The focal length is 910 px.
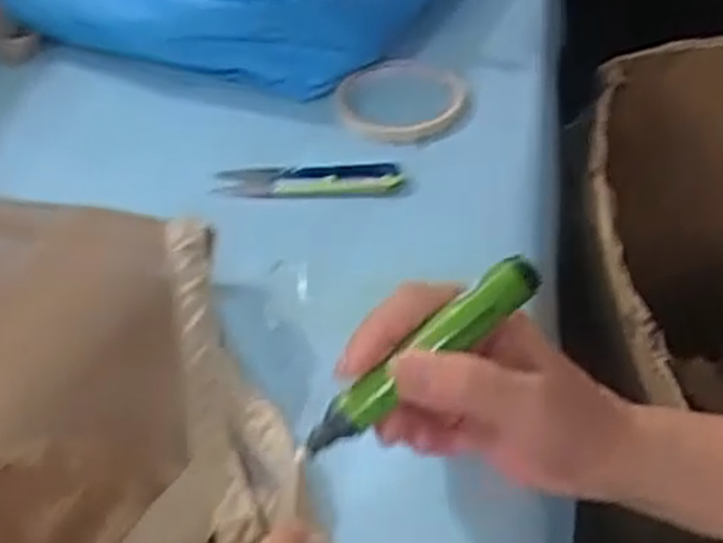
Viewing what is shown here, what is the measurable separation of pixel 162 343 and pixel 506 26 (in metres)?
0.385

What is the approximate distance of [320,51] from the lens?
625 mm

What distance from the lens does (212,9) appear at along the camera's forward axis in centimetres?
60.6

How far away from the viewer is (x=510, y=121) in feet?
2.065

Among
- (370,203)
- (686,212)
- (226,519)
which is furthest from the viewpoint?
(686,212)

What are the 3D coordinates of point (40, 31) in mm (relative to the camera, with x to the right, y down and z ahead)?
(-243, -182, 691)

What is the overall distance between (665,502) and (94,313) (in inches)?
12.39

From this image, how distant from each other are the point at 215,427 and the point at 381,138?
24.3 cm

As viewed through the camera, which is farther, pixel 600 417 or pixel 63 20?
pixel 63 20

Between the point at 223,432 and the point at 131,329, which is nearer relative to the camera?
the point at 223,432

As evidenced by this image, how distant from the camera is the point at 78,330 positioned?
0.517 m

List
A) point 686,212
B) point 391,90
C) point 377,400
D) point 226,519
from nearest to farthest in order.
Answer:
point 377,400 → point 226,519 → point 391,90 → point 686,212

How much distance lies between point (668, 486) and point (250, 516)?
0.180 metres

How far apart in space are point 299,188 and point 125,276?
0.403 feet

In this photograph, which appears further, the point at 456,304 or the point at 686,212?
the point at 686,212

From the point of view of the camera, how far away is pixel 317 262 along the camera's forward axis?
0.534 m

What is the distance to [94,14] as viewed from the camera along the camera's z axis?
65.5 cm

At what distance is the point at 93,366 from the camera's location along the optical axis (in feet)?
1.719

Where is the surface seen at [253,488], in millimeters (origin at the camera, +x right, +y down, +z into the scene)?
(-49, 98, 423)

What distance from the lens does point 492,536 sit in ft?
1.322

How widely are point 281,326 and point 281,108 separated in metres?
0.198

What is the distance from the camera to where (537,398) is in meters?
0.365

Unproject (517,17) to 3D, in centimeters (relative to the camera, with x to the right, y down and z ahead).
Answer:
(12.9, -20.9, 73.9)
